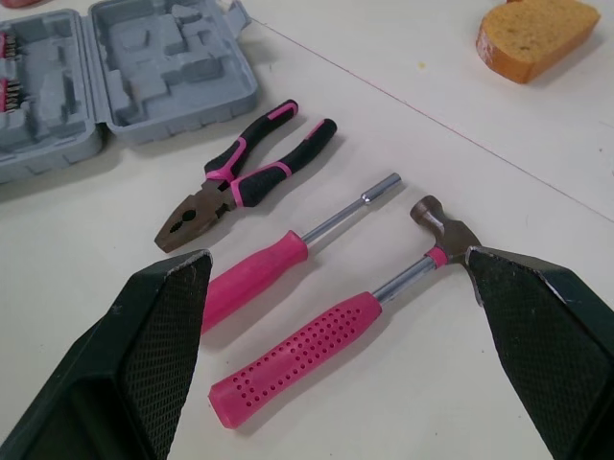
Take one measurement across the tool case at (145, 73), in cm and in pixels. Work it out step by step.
Real size ≈ 19.1 cm
Opposite edges: (19, 99), (241, 54)
Size in pixels = √((241 − 19)² + (99 − 54)²) = 227 px
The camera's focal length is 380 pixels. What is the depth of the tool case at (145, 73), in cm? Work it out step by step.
Distance = focal length × real size / size in pixels = 380 × 19.1 / 227 = 32.0 cm
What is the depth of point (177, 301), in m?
0.077
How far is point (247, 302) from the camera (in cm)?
22.4
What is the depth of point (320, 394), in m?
0.201
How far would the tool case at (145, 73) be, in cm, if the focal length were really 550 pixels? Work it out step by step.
Distance = focal length × real size / size in pixels = 550 × 19.1 / 227 = 46.3 cm
